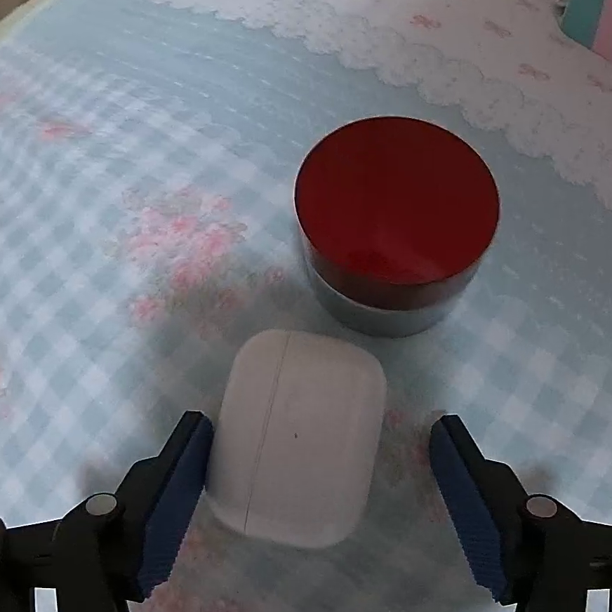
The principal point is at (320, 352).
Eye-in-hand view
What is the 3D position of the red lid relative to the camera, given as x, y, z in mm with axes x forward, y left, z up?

(110, -19, 22)

